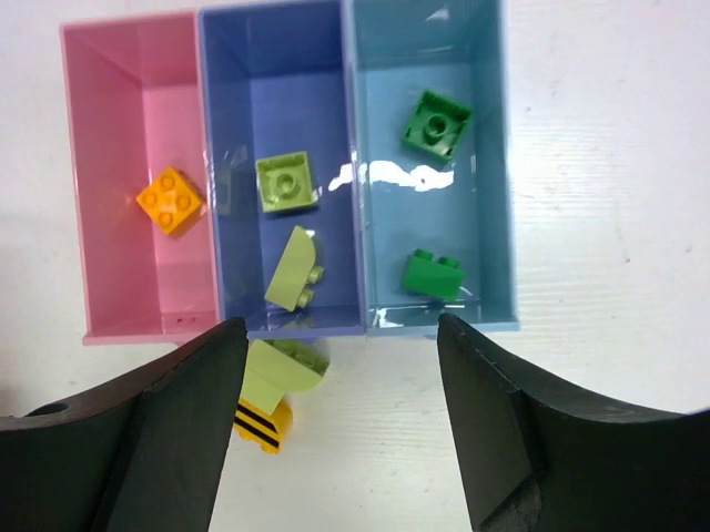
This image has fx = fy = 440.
Prompt: The pink container located at (131, 71) is fixed in place; which horizontal direction should the light blue container located at (411, 47) be shifted to reach it?
Response: left

Prompt: Horizontal direction for moving the light blue container located at (411, 47) to the orange lego located at (169, 200)? (left/right)
Response: left

Prompt: Should the robot move its gripper left or right to get away from the pale yellow-green lego located at (296, 272)?
Response: right

